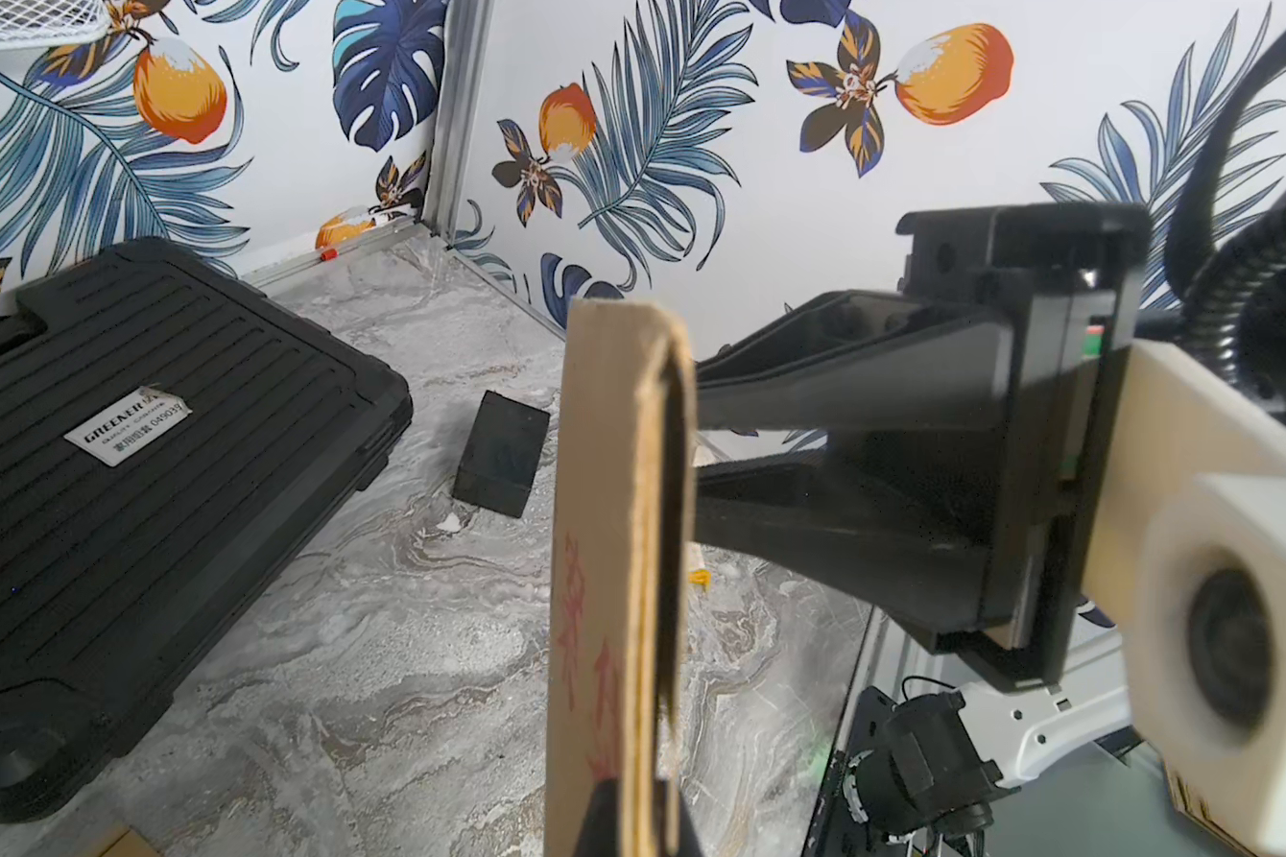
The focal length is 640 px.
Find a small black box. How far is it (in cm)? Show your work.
Location: (504, 454)
Edge pixels: (483, 508), (521, 401)
Size in the image = sqrt((521 - 483)^2 + (508 - 401)^2) = 114 px
Actual size ≈ 11.2 cm
Distance from the camera = focal length * actual size / size in the image = 640 * 11.2 / 114 = 62.9 cm
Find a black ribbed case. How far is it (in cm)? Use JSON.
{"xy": [36, 509], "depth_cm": 39.6}
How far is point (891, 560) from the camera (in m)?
0.141
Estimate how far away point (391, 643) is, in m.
0.504
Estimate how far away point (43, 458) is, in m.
0.417
